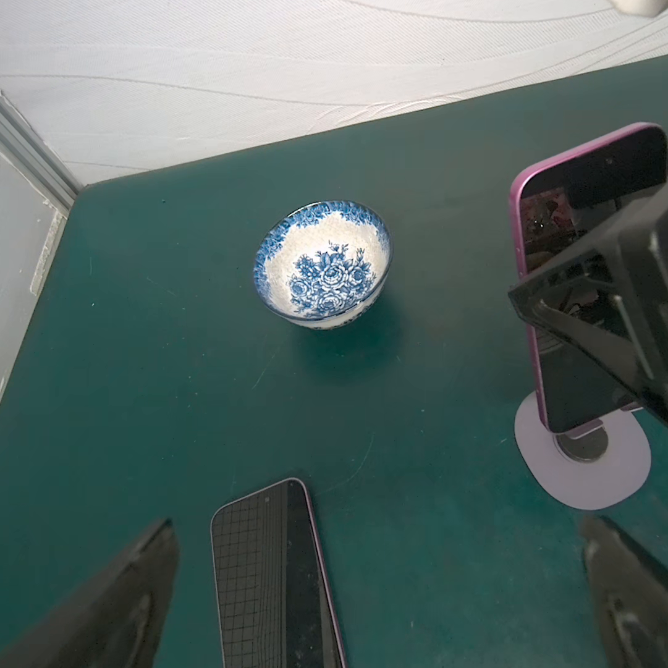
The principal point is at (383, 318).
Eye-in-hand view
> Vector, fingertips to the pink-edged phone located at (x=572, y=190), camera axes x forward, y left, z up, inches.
(3.2, -3.3, 3.8)
